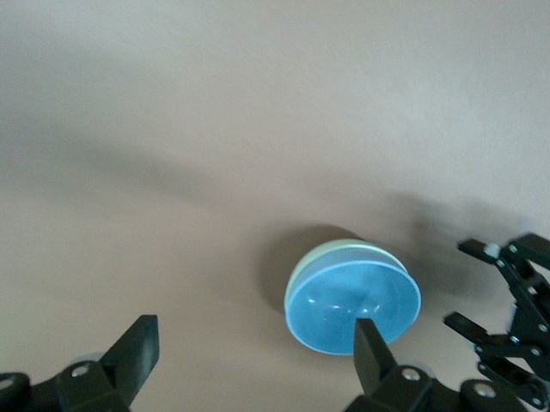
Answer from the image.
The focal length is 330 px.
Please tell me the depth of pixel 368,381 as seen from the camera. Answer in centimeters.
12.5 centimeters
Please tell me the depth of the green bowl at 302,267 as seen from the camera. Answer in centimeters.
33.1 centimeters
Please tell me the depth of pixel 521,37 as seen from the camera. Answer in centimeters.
31.2 centimeters
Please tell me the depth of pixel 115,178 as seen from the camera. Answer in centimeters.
34.5 centimeters
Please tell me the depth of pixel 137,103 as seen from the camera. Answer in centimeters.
32.1 centimeters
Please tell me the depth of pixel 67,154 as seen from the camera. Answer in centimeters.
33.5 centimeters
